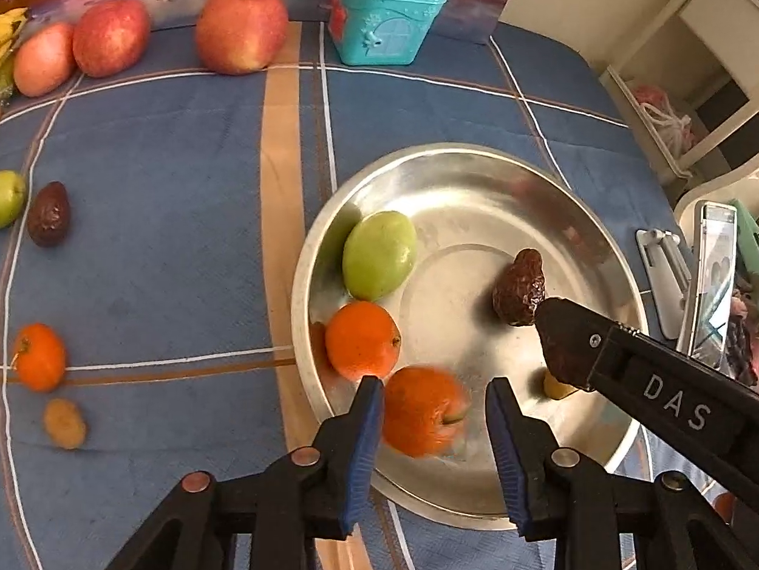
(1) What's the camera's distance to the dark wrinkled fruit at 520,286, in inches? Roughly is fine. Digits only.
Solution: 8
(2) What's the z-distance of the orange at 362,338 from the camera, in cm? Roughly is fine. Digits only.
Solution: 16
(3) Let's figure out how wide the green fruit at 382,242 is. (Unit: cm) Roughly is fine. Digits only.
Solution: 4
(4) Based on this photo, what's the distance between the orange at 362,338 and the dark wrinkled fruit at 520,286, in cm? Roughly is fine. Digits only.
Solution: 10
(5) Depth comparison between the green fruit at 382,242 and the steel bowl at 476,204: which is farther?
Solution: steel bowl
